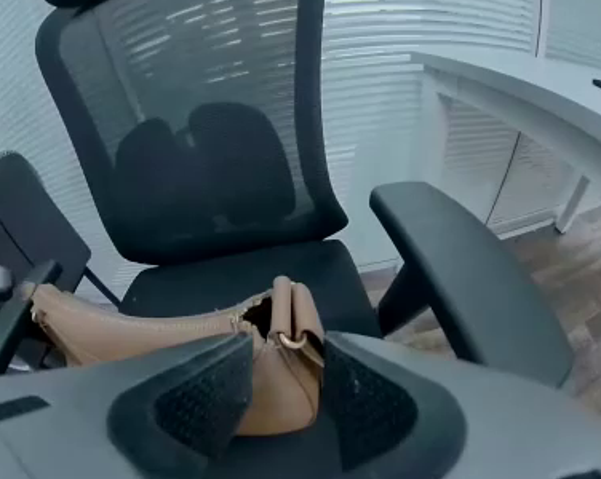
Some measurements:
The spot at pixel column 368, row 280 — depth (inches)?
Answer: 34.7
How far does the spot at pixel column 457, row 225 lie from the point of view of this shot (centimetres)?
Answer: 20.4
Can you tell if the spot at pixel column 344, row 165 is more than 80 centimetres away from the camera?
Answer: No
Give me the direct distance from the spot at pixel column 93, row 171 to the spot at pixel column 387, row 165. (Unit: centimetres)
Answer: 68.3
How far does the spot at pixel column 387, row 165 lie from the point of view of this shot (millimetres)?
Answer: 619
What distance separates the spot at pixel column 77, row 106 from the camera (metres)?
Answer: 0.286
